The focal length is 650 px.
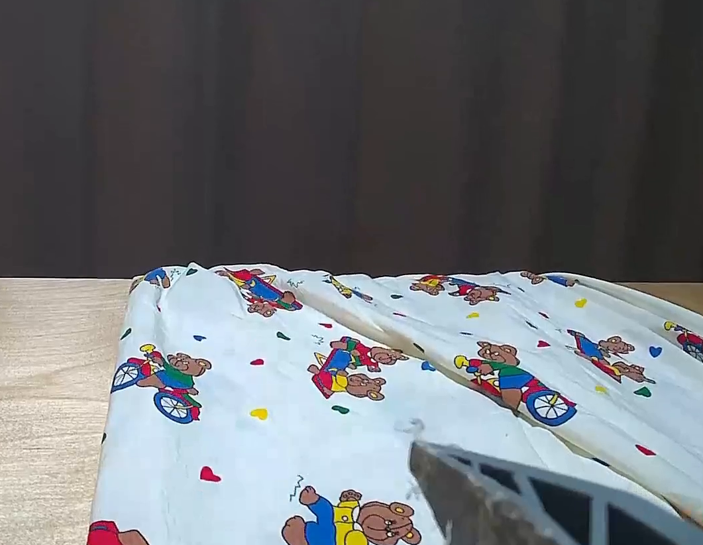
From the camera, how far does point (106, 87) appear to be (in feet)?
3.291

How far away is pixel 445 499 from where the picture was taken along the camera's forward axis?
0.338ft

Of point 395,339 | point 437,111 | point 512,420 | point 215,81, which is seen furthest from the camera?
point 437,111

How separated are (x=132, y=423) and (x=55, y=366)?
9.4 centimetres

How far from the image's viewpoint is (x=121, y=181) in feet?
3.456

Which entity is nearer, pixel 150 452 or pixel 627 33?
pixel 150 452

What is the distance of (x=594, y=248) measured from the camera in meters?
1.297

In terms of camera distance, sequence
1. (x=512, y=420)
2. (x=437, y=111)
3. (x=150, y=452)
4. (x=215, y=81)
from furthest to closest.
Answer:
(x=437, y=111), (x=215, y=81), (x=512, y=420), (x=150, y=452)

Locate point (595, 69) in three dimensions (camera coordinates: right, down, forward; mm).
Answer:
(438, -358, 1192)

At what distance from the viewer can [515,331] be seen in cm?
42.2

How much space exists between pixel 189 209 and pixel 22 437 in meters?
0.874

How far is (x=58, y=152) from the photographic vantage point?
1.007 metres

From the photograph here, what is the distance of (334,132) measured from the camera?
3.717ft

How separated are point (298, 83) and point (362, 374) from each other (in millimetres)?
831

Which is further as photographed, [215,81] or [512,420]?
[215,81]

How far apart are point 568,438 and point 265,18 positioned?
923 millimetres

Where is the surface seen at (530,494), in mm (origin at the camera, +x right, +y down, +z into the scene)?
(25, 30, 91)

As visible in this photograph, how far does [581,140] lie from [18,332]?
1.098 m

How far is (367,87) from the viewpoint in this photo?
1.124 metres

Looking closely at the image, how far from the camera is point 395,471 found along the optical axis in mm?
275

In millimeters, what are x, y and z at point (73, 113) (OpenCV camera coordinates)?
(-448, -268, 997)

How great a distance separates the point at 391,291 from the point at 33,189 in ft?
2.541

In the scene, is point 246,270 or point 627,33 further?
point 627,33
